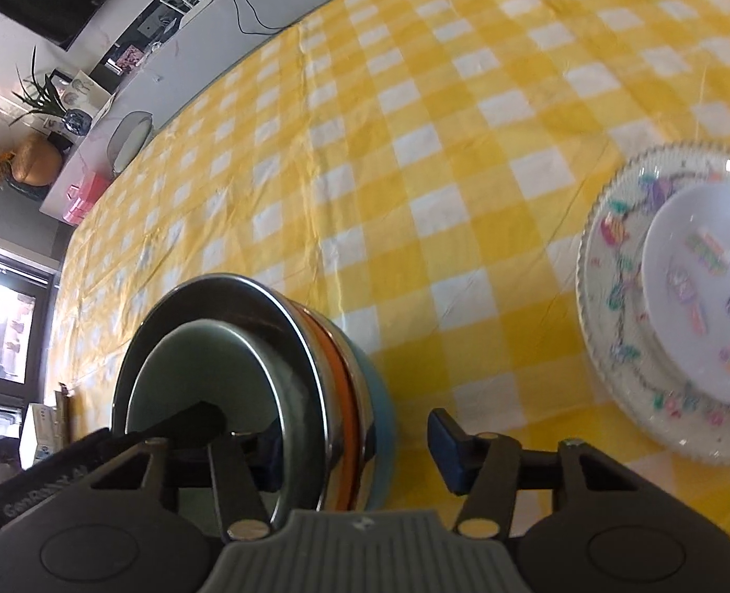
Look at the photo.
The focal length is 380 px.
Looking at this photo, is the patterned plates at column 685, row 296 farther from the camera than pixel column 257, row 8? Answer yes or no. No.
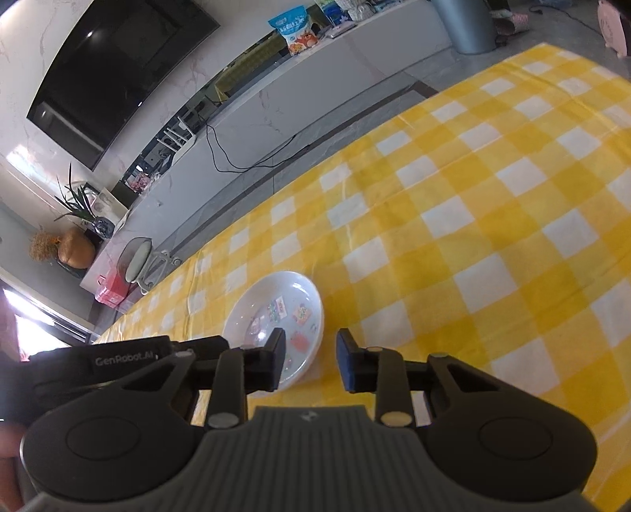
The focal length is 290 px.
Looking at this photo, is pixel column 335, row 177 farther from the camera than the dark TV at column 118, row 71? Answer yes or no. No.
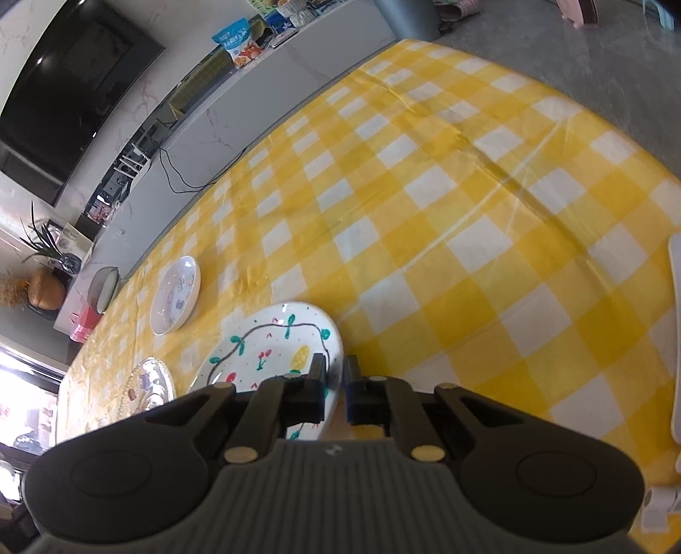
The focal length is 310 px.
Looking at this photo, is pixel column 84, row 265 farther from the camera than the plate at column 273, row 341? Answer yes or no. Yes.
